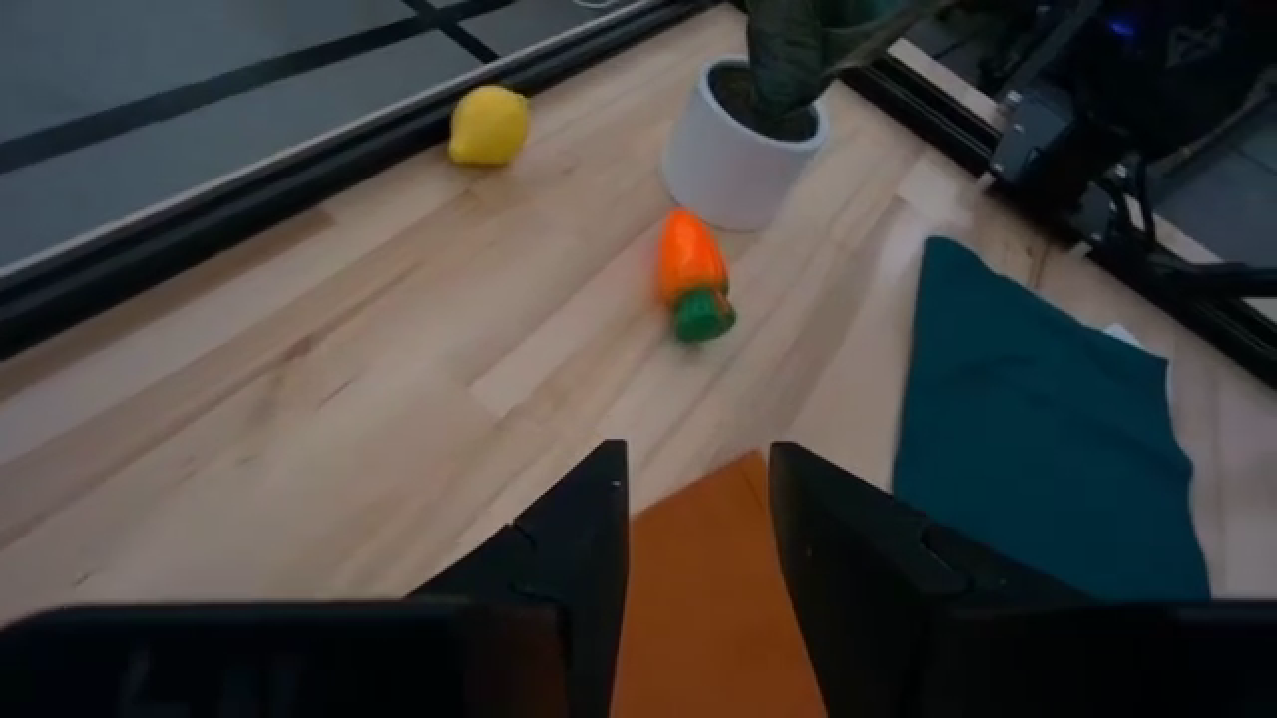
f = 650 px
Looking through the camera, the pot is about 41.2 centimetres away.
To grasp the yellow lemon, the gripper must open about 4.4 centimetres.
The width across the carrot works out to 3.9 centimetres.
